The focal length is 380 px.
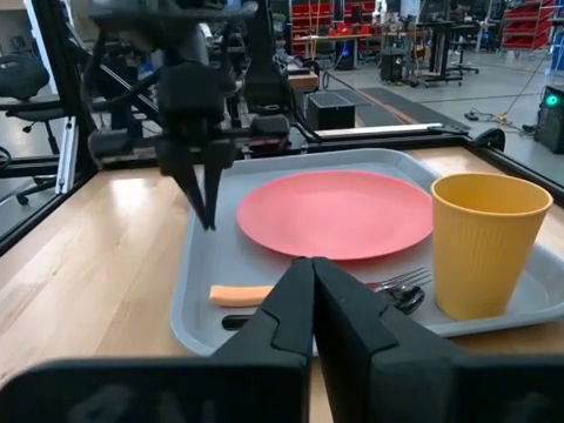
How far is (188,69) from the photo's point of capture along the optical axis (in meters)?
0.324

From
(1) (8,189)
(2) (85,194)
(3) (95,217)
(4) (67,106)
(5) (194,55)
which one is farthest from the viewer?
(1) (8,189)

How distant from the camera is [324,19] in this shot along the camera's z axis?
186.27 inches

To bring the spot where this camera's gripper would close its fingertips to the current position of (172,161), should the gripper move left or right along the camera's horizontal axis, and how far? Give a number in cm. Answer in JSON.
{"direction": "left", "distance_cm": 11.1}

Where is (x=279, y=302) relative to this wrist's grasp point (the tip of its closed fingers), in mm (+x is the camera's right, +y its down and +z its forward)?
(-11, -1, -34)

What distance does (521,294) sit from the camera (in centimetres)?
34.2

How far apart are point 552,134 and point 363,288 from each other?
13.168 feet

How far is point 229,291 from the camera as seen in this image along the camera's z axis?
354 mm

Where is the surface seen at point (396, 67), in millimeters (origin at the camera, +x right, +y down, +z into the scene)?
(1511, -1900, 5019)

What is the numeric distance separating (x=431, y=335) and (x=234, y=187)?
0.569 meters

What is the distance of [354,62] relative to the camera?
17.219 feet

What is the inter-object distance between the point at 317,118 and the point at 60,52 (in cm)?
198.0

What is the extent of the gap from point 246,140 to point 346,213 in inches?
7.30

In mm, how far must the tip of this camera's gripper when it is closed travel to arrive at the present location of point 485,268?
230

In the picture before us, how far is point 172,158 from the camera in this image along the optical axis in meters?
0.349

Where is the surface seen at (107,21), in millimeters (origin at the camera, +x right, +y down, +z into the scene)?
(-140, -152, 302)

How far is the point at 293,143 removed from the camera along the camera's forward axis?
0.761 metres

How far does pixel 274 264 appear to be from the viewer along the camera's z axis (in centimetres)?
41.2

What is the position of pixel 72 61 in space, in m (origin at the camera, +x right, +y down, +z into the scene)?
(-0.381, -0.272, 0.684)

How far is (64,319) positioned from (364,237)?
32.0 cm

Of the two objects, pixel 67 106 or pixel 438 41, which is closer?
pixel 67 106

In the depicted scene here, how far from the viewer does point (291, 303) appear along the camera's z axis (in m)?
0.075

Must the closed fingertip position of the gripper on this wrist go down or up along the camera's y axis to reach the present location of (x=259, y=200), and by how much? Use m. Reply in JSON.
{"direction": "up", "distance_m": 0.034}

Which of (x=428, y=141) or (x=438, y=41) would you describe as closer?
(x=428, y=141)

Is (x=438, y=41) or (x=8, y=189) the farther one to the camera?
(x=438, y=41)

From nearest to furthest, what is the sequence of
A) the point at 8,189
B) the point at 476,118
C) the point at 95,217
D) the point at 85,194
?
the point at 95,217
the point at 85,194
the point at 8,189
the point at 476,118

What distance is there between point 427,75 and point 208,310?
5.334 metres
